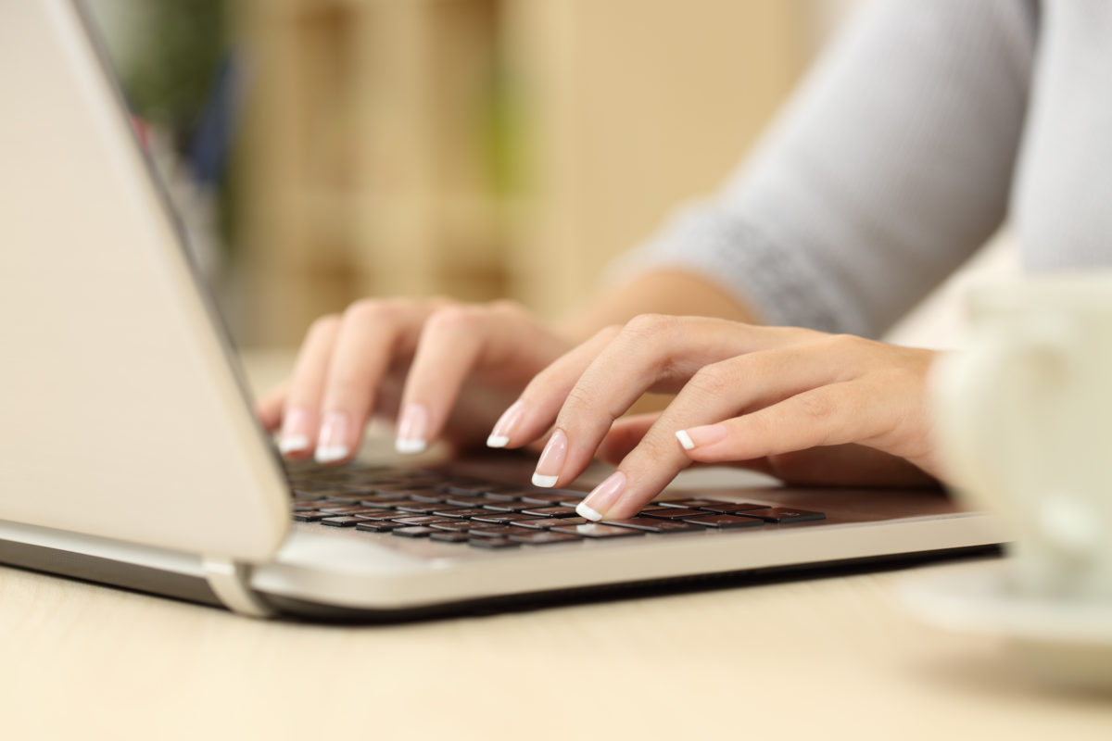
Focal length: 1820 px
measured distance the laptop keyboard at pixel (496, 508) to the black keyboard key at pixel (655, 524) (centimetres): 6
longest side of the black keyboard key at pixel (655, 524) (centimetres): 3
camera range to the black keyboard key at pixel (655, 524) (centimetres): 55
